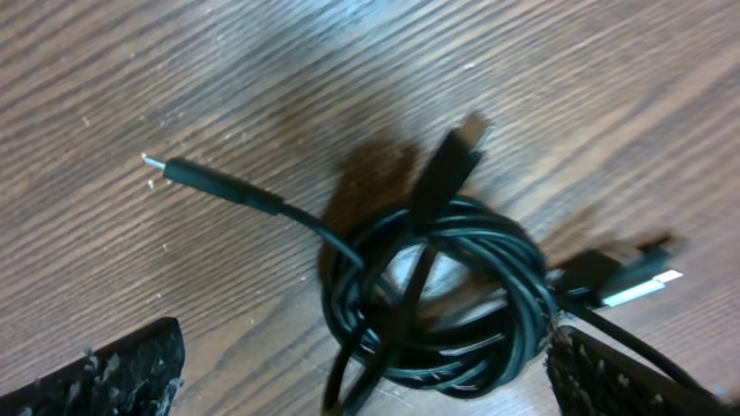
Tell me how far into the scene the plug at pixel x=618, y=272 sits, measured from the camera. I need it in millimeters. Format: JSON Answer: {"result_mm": 167}
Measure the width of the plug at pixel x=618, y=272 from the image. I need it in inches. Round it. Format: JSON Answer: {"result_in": 1}
